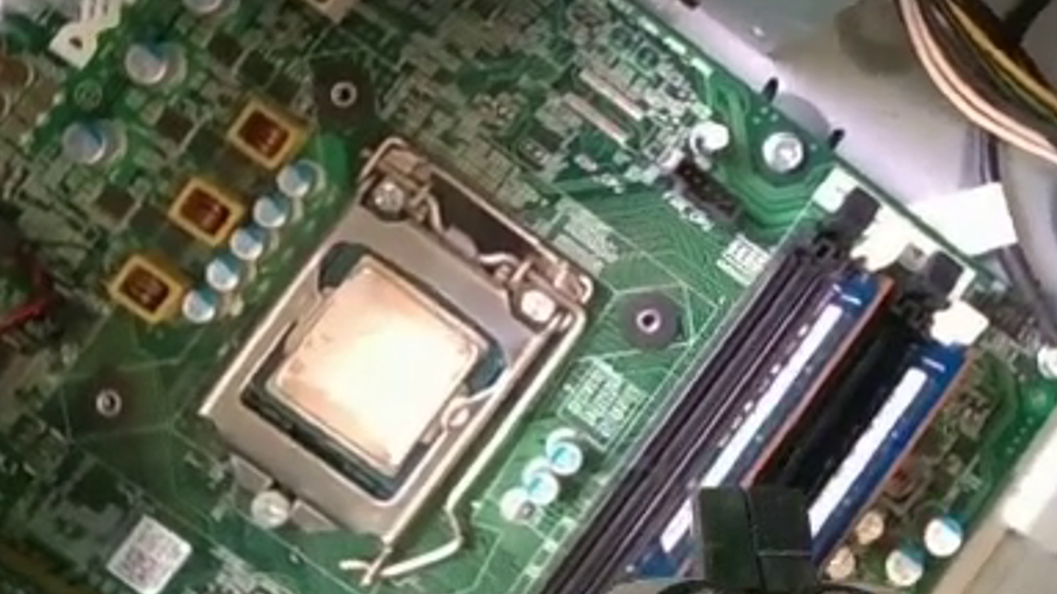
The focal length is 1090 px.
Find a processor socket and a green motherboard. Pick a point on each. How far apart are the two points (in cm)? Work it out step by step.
Processor socket: at (426, 321), depth: about 21.2 cm
Green motherboard: at (244, 29), depth: about 21.3 cm
Gap across the image: about 6.7 cm
Depth gap = 21.3 - 21.2 = 0.1 cm
Total distance = sqrt(gap across the image^2 + depth gap^2) = sqrt(6.7^2 + 0.1^2) = 6.7 cm
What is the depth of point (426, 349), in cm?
21.2
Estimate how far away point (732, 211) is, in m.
0.21
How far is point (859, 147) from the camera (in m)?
0.23
